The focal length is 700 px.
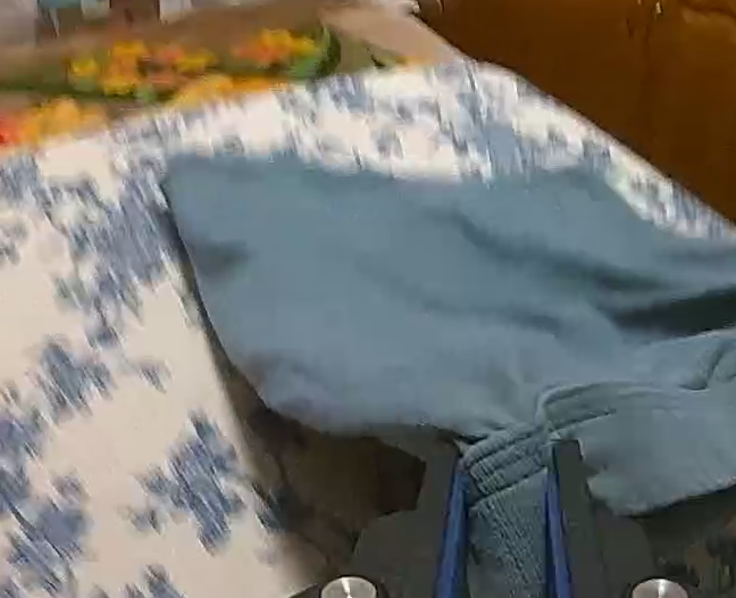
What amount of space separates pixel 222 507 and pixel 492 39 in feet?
6.124

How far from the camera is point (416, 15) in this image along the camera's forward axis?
2.143 m

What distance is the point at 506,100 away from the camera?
0.471 m

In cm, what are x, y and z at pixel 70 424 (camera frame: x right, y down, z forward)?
(-11.5, 4.7, 25.0)

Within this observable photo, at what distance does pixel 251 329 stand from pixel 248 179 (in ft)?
0.311

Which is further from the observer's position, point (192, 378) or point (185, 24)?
point (185, 24)

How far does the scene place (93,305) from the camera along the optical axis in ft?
0.984

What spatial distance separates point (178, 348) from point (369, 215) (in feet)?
0.314

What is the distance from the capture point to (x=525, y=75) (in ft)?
5.864

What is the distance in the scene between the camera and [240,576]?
207 millimetres

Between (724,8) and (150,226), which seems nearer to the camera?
(150,226)

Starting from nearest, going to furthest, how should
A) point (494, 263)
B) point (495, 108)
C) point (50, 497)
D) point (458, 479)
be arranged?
1. point (458, 479)
2. point (50, 497)
3. point (494, 263)
4. point (495, 108)

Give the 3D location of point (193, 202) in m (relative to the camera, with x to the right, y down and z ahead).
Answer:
(-0.079, -0.042, 0.306)

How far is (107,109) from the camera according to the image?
1.052 metres

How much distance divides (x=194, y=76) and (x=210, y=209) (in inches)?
37.20

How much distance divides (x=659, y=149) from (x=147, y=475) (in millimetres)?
1476

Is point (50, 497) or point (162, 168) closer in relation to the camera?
point (50, 497)

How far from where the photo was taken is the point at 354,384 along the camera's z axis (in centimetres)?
21.4

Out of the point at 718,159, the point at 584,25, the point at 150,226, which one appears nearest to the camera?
the point at 150,226

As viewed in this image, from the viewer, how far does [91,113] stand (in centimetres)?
103.9

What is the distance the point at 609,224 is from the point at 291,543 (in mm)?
178

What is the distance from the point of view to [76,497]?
226 millimetres

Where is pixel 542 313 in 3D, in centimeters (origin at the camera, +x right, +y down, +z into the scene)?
(6.0, 0.5, 23.9)
